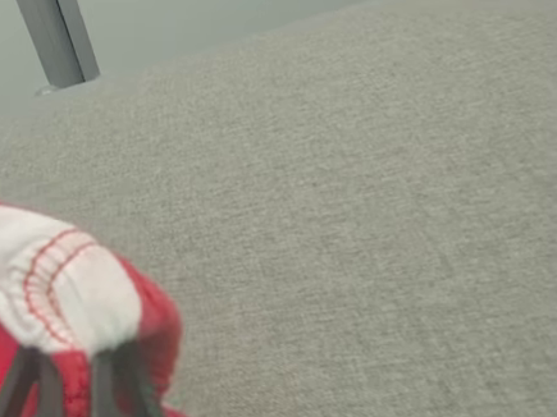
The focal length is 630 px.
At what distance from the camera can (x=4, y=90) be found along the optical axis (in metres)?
0.666

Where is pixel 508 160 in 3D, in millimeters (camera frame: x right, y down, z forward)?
(68, -14, 234)

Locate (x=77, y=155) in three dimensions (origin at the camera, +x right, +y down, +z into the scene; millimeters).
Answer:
(-88, -26, 280)

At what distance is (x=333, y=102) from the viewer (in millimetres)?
282

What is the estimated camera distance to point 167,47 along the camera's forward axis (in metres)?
0.661

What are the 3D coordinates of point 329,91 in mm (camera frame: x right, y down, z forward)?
(19, -48, 291)

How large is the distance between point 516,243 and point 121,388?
147 mm

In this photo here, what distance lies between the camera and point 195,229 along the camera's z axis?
8.72 inches

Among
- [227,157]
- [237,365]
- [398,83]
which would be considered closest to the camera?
[237,365]

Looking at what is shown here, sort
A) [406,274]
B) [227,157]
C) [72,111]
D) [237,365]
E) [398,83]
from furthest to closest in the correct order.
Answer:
[72,111] > [398,83] > [227,157] > [406,274] > [237,365]

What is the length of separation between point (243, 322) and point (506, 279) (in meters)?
0.068

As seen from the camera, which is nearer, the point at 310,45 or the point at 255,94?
the point at 255,94

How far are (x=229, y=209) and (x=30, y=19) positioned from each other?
506mm

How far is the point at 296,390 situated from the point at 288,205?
76mm

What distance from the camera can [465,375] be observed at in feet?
0.554

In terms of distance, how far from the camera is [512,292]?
0.189 m

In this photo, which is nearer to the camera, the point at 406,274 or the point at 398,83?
the point at 406,274

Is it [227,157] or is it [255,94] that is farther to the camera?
[255,94]

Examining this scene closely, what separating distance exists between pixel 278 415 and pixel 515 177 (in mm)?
111

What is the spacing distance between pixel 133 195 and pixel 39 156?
7.2 centimetres

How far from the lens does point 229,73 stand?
333mm

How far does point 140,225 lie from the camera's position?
22.8cm

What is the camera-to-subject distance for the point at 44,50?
65.4 cm
